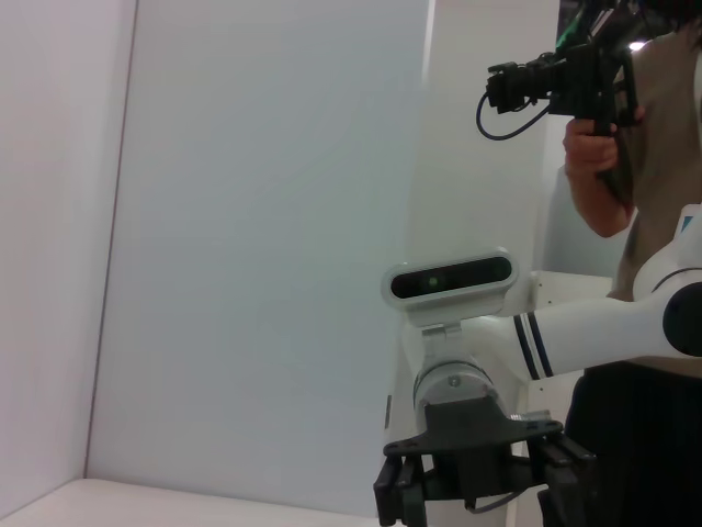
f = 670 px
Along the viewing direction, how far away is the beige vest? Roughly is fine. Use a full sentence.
The beige vest has a depth from the camera of 88 cm.

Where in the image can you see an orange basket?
I'd need a view that shows the orange basket, and this one doesn't.

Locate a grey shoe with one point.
I don't see the grey shoe anywhere in the frame.

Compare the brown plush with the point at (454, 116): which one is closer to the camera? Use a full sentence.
I can't spot any brown plush.

